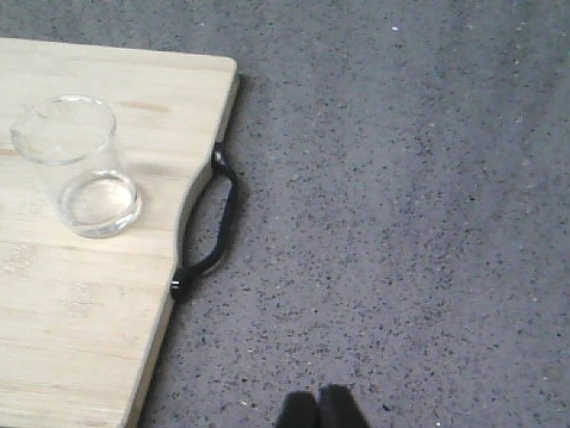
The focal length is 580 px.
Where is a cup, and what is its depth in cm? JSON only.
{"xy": [86, 187], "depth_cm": 29.7}
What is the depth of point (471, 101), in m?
0.417
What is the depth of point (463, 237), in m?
0.348
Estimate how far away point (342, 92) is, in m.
0.421
